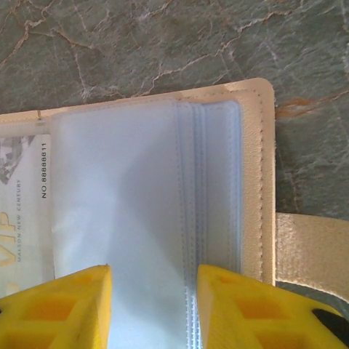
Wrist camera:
the pale bluish sleeve leaves located at [130, 204] approach-axis distance ahead of gripper:
0.019 m
the pale bluish sleeve leaves located at [130, 204] lateral position vs fingertips:
0.009 m left
delta to the snap strap located at [325, 251] (gripper frame):
0.050 m right; 0.015 m up; 0.004 m back
Wrist camera up/down from the tool axis toward the pale bluish sleeve leaves located at [130, 204]:
Up
